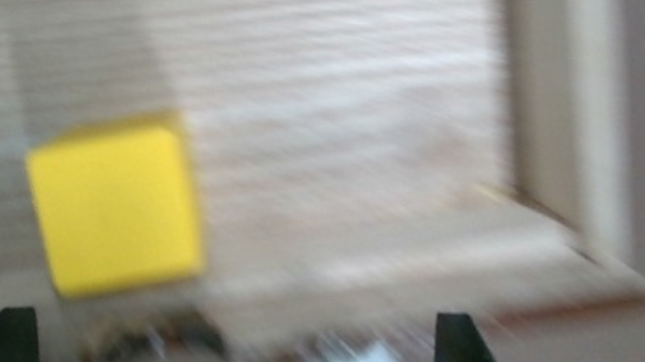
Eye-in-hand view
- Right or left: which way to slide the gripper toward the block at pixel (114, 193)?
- left
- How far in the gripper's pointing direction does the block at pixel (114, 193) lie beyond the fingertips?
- 7.3 centimetres
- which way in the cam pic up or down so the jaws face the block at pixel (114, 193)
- up
